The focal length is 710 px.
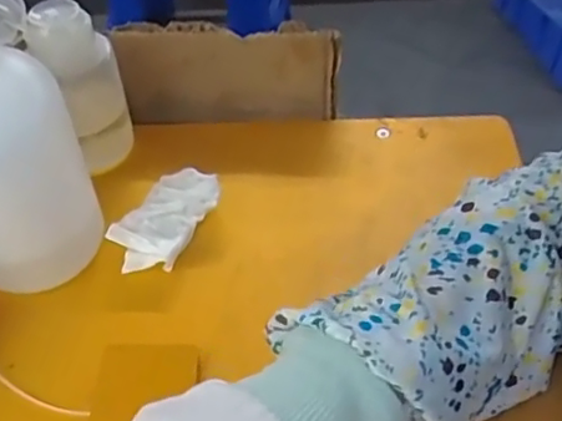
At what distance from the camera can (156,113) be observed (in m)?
0.51

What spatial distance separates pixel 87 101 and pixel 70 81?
0.062 feet

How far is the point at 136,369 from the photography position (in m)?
0.36

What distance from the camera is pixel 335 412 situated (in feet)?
0.83

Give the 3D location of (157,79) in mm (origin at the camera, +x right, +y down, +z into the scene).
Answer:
(-87, -92, 495)

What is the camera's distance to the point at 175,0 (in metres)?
1.77

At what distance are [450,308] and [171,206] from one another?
0.19m

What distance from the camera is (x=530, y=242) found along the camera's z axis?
1.045 feet

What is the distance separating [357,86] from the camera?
6.153ft

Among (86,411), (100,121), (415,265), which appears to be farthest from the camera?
(100,121)

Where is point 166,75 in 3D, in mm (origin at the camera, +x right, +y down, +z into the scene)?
(-80, -95, 494)

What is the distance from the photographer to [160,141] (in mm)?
481

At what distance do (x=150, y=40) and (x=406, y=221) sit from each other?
0.21m

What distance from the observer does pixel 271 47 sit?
0.48 m

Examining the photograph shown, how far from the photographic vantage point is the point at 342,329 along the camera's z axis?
0.27 metres

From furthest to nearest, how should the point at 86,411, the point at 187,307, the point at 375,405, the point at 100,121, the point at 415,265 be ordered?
the point at 100,121 > the point at 187,307 > the point at 86,411 > the point at 415,265 > the point at 375,405

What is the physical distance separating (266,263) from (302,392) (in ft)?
0.52

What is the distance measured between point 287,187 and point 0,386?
20.3 cm

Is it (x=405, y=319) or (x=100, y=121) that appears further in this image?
(x=100, y=121)

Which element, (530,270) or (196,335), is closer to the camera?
(530,270)

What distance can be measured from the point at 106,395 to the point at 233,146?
196 millimetres

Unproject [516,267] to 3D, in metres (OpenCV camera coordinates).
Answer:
(0.103, 0.025, 0.316)

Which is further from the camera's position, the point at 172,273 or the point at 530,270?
the point at 172,273
